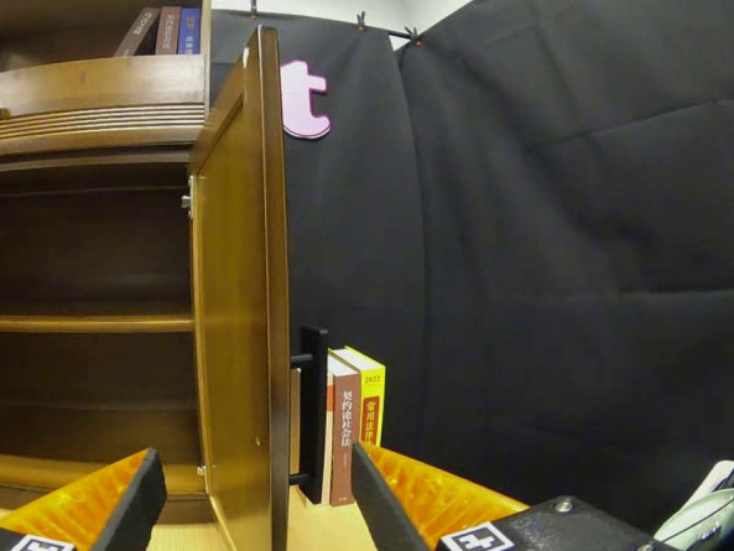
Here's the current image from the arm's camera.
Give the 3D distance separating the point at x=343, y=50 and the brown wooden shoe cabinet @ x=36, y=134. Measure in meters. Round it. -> Roughly 1.18 meters.
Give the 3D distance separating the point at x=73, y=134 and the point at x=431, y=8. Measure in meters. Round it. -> Roughly 2.26 meters.
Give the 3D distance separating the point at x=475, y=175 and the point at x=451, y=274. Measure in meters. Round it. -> Roughly 0.34 meters.
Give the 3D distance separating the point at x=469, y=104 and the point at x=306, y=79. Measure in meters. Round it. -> Roughly 0.53 meters.
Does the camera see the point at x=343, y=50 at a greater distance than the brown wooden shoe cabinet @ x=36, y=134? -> Yes.
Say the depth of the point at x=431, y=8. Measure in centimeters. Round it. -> Roughly 181 centimeters.
